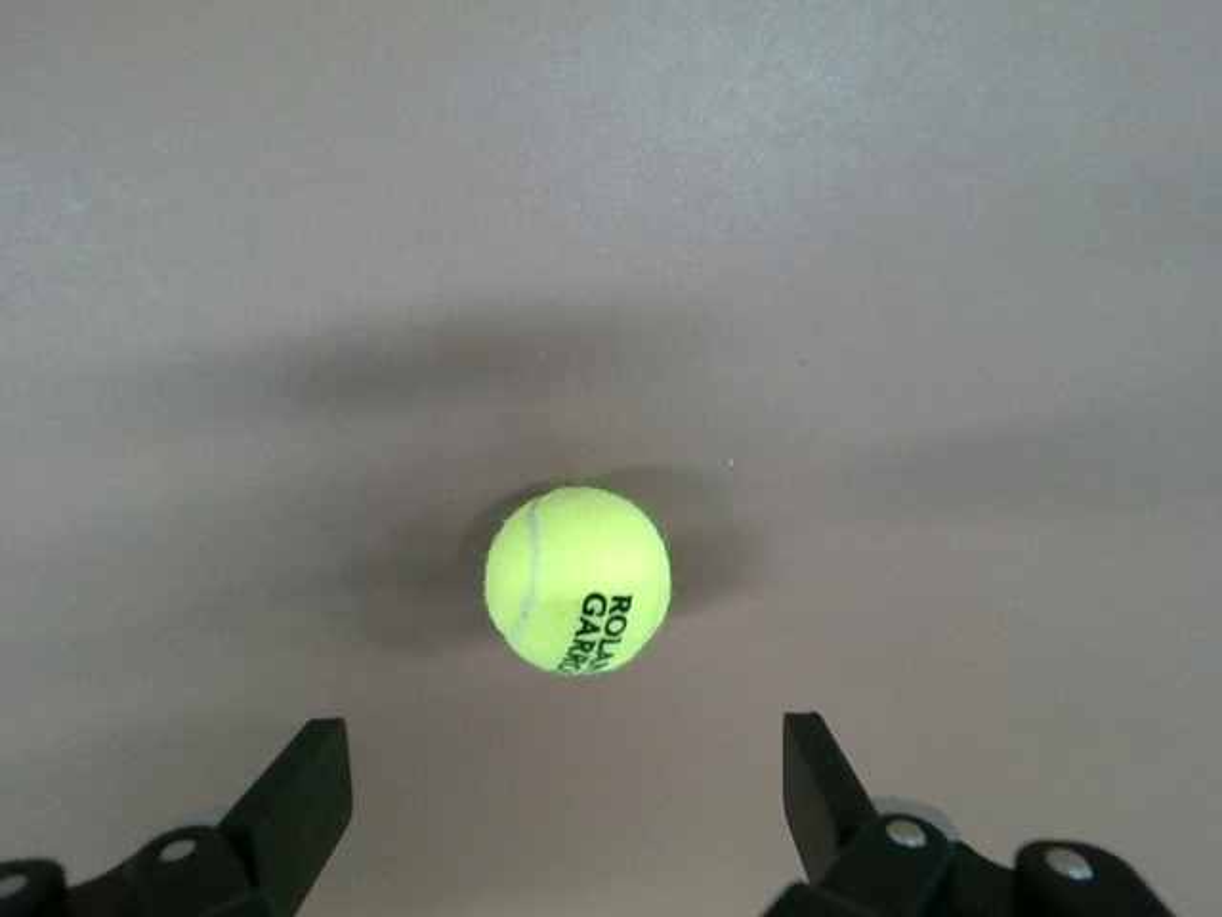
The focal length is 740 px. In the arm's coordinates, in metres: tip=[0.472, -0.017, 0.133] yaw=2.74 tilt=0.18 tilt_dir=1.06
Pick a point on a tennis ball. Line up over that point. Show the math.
Tennis ball: at (579, 568)
Spot straight below the gripper: (584, 569)
Error right in the image ≈ -0.002 m
Error up in the image ≈ -0.001 m
Image right, in the arm's axes = (cos(yaw), sin(yaw)) = (cos(2.74), sin(2.74)) = (-0.920, 0.391)
Image up, in the arm's axes = (-sin(yaw), cos(yaw)) = (-0.391, -0.920)
Move = error right × image right + error up × image up = -0.002 × (-0.920, 0.391) + (-0.001) × (-0.391, -0.920) = (0.002, 0.000) m
Target = tip + move = (0.472, -0.017) + (0.002, 0.000) = (0.474, -0.017) m
Length of the move = √(0.002² + 0.000²) = 0.002 m
Lined up to begin with (within 0.02 m)? 0.002 < 0.02, so yes
